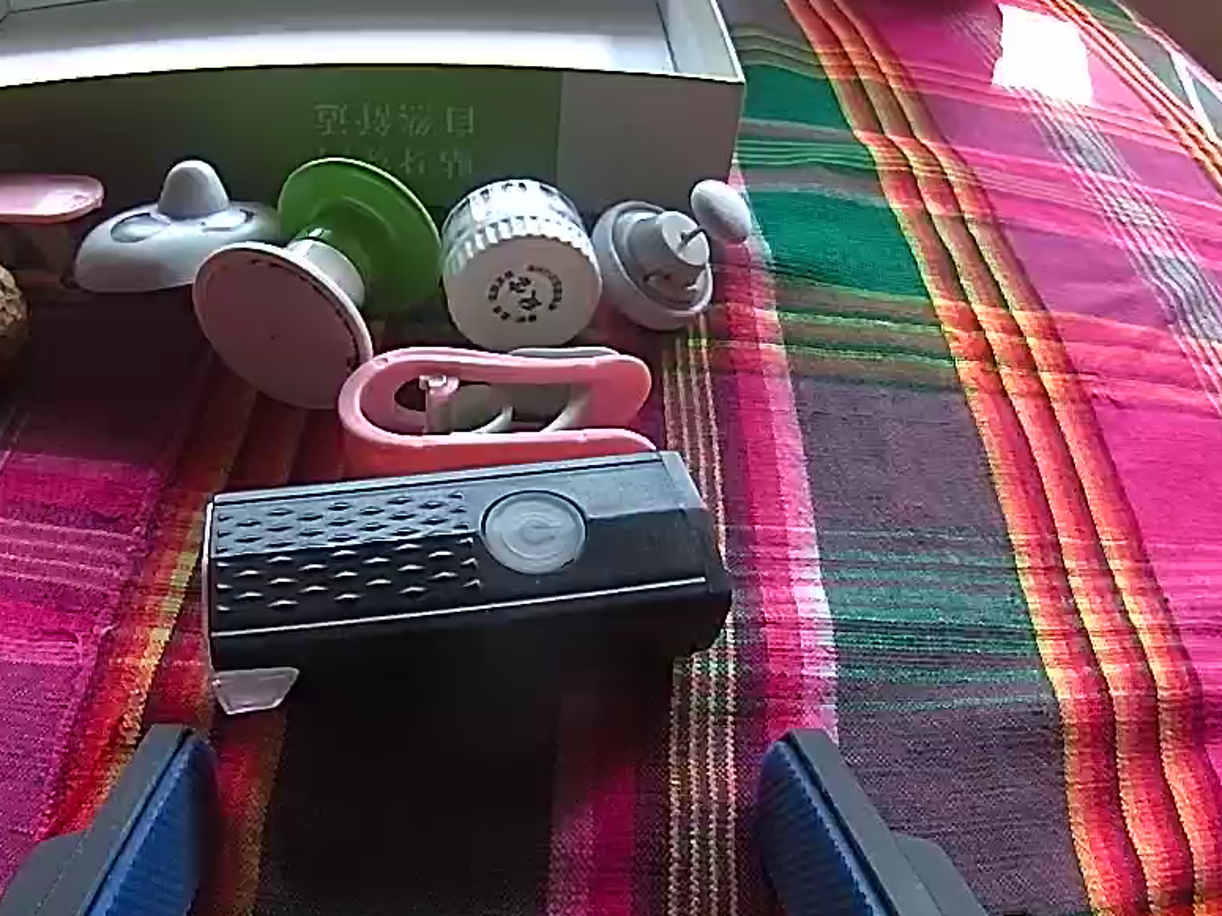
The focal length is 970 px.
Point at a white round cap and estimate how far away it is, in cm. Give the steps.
Pixel: (516, 270)
Opposite edges: (442, 274), (595, 255)
Size in pixels = √((595 − 442)² + (274 − 255)²) = 154 px
Actual size ≈ 2.6 cm
Distance from the camera = focal length × actual size / size in pixels = 970 × 2.6 / 154 = 16.4 cm
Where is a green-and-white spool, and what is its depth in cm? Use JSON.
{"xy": [297, 278], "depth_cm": 14.3}
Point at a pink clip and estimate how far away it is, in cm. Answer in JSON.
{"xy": [488, 398], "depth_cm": 15.0}
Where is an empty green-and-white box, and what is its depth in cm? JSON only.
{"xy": [251, 112], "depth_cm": 18.7}
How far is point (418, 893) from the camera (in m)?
0.11
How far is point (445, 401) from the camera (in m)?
0.15
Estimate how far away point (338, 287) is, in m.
0.14
